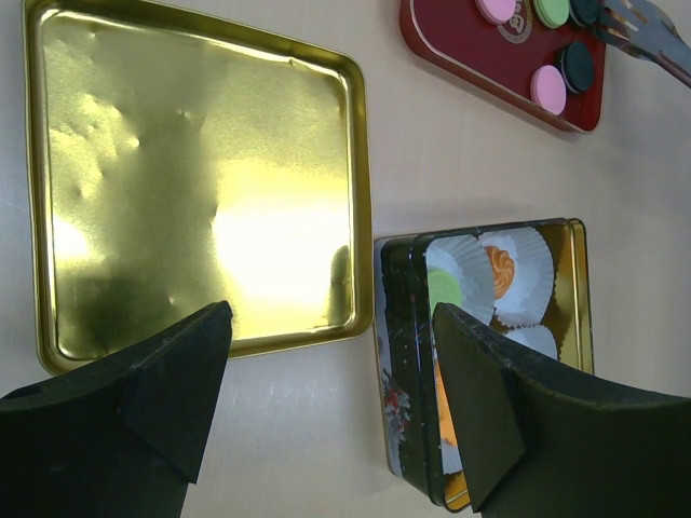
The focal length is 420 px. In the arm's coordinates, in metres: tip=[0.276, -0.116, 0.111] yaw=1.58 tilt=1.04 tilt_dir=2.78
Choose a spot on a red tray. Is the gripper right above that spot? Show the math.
Red tray: pixel (447, 32)
Spot straight below the gripper: (243, 302)
Offset right in the picture: about 0.149 m
Offset up in the picture: about 0.197 m
Picture right, in the arm's axes = (cos(yaw), sin(yaw)) = (cos(1.58), sin(1.58)) = (-0.009, 1.000)
Picture up, in the arm's axes = (-sin(yaw), cos(yaw)) = (-1.000, -0.009)
Move = offset right * picture right + offset up * picture up = 0.149 * (-0.009, 1.000) + 0.197 * (-1.000, -0.009) = (-0.198, 0.147) m
New position = tip + move = (0.276, -0.116) + (-0.198, 0.147) = (0.078, 0.031) m
Distance to move = sqrt((-0.198)^2 + 0.147^2) = 0.247 m
Lined up (within 0.02 m)? 0.247 >= 0.02, so no
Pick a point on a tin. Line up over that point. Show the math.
Tin: pixel (200, 162)
Spot straight below the gripper: (243, 302)
Offset right in the picture: about -0.025 m
Offset up in the picture: about 0.075 m
Picture right, in the arm's axes = (cos(yaw), sin(yaw)) = (cos(1.58), sin(1.58)) = (-0.009, 1.000)
Picture up, in the arm's axes = (-sin(yaw), cos(yaw)) = (-1.000, -0.009)
Move = offset right * picture right + offset up * picture up = -0.025 * (-0.009, 1.000) + 0.075 * (-1.000, -0.009) = (-0.075, -0.026) m
New position = tip + move = (0.276, -0.116) + (-0.075, -0.026) = (0.201, -0.142) m
Distance to move = sqrt((-0.075)^2 + (-0.026)^2) = 0.079 m
Lined up before the move (within 0.02 m)? 0.079 >= 0.02, so no
